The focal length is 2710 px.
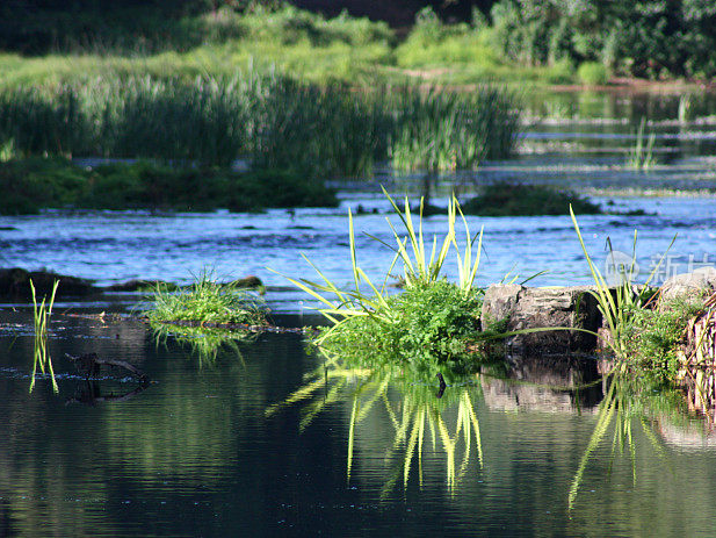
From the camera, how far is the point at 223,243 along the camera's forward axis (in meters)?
34.0

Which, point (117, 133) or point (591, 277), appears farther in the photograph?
point (117, 133)

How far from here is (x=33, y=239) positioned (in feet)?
113

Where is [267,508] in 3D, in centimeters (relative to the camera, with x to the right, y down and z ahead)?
(-36, 95, 1081)

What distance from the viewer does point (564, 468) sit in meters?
12.1

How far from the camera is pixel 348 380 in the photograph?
16831 millimetres

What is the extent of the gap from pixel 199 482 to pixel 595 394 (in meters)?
4.77

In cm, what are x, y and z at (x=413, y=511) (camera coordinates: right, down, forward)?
(22, 96, 1069)

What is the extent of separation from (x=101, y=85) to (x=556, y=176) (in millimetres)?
10910

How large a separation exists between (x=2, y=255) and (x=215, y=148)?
19.4 m

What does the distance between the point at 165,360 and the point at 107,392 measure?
2.15 m

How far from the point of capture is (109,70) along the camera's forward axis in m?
70.2

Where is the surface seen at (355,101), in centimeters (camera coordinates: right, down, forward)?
(-5, -352, 5707)

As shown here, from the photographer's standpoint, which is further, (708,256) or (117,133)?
(117,133)

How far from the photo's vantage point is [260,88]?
5494cm

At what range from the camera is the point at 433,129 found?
5420 centimetres

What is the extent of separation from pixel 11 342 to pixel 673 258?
12.6 metres

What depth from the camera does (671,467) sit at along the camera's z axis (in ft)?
39.8

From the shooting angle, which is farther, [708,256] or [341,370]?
[708,256]

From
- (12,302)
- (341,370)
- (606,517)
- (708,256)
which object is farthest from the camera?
(708,256)

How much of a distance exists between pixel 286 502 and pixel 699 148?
5712 centimetres

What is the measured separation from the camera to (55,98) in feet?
186

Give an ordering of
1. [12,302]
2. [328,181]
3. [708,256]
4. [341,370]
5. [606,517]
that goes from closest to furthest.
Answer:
[606,517], [341,370], [12,302], [708,256], [328,181]
